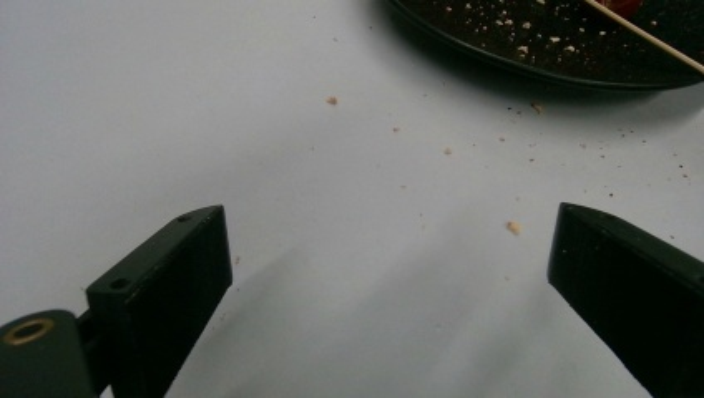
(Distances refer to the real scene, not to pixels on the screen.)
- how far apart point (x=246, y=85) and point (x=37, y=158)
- 0.086 m
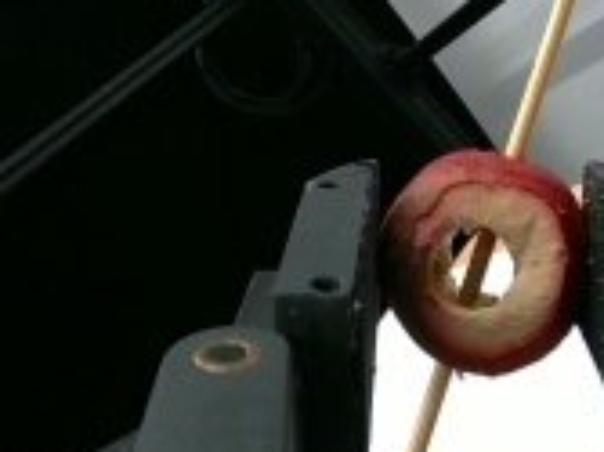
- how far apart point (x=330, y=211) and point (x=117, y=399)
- 1.294 m
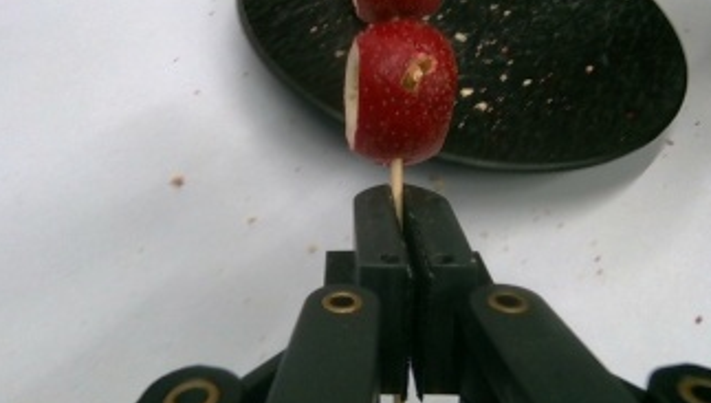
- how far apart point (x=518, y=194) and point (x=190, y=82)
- 0.145 m
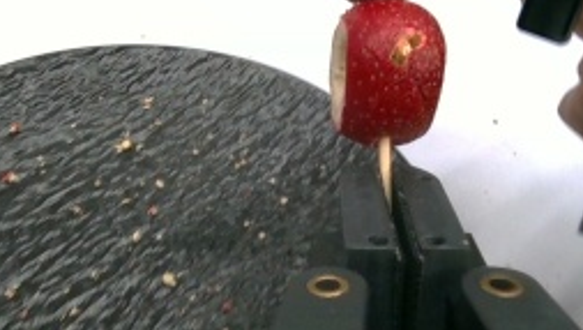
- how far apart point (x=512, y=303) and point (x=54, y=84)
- 0.204 m
